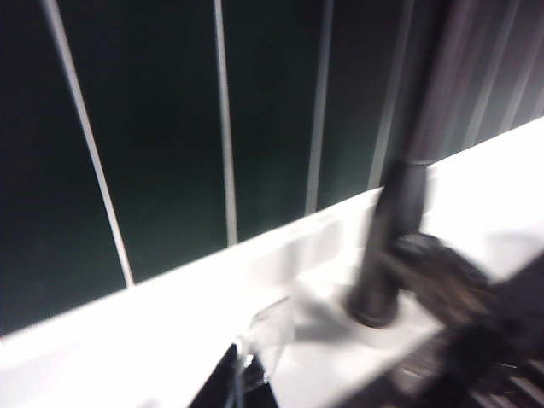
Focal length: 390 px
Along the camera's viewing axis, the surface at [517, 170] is 52 cm out.
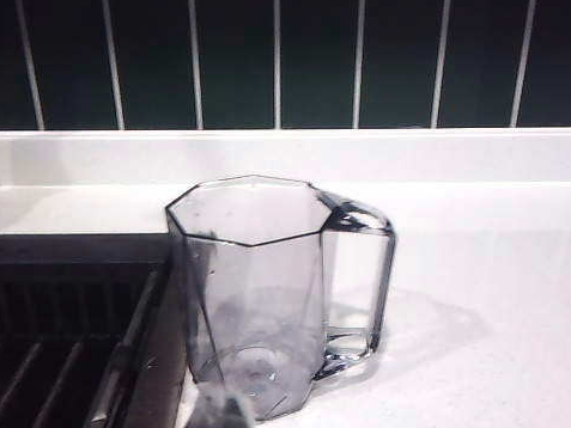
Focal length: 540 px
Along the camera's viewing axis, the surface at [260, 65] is 51 cm out.
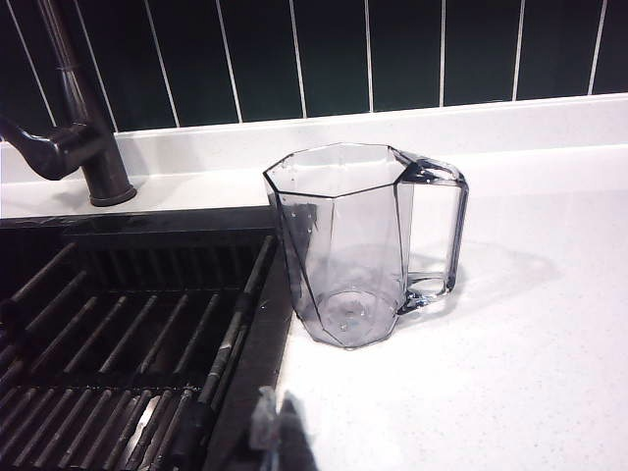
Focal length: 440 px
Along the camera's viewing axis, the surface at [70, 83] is 44 cm out.
